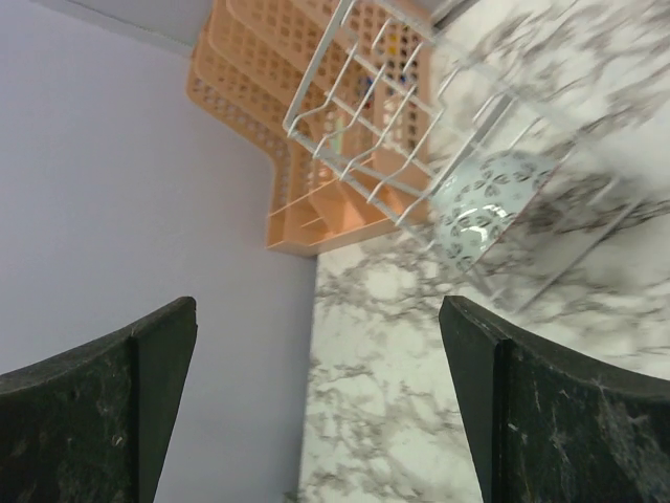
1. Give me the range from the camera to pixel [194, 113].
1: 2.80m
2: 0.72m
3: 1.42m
2
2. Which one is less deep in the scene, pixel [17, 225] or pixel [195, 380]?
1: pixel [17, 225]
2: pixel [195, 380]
1
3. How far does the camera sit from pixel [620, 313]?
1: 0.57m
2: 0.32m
2
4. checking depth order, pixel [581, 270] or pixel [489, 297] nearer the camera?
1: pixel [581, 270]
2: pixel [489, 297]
1
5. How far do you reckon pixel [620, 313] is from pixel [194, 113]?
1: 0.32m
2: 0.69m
2
